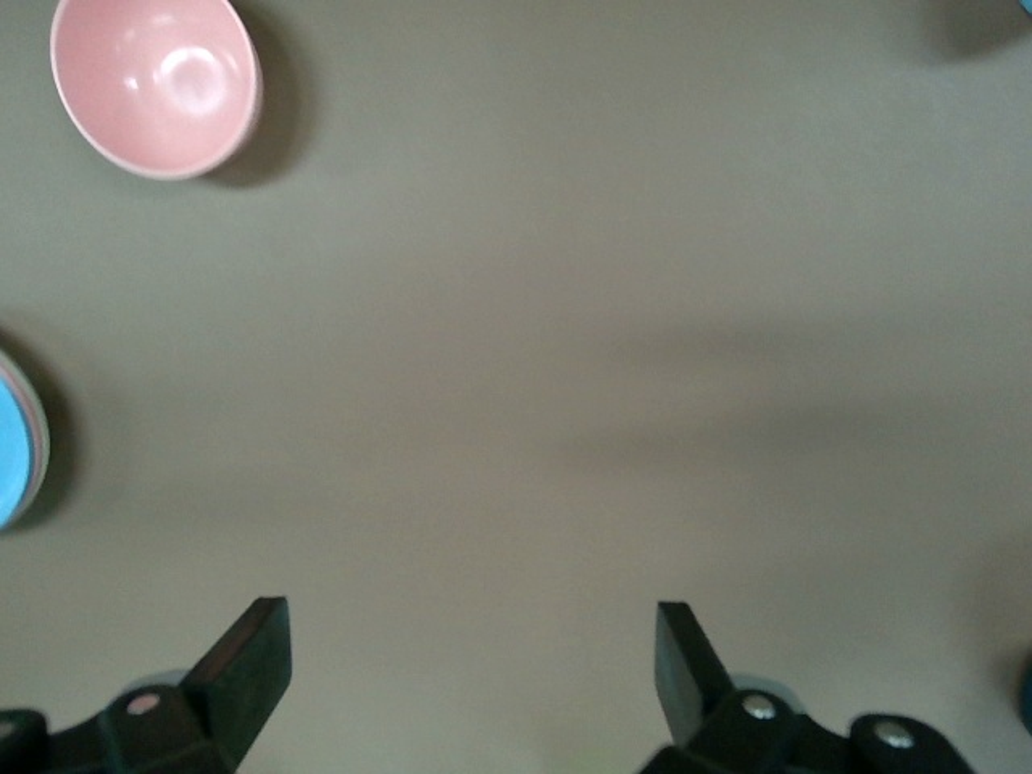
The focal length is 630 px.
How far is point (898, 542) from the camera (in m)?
0.547
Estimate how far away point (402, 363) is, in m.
0.513
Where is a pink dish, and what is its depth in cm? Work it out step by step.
Position in the image: (155, 76)
Edges: (58, 89), (260, 89)
Size in the image = 260 − 58 = 202 px
Physical size ≈ 13.8 cm
Depth = focal length × physical size ÷ size in the image = 630 × 13.8 ÷ 202 = 43.0 cm
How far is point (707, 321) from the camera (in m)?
0.501
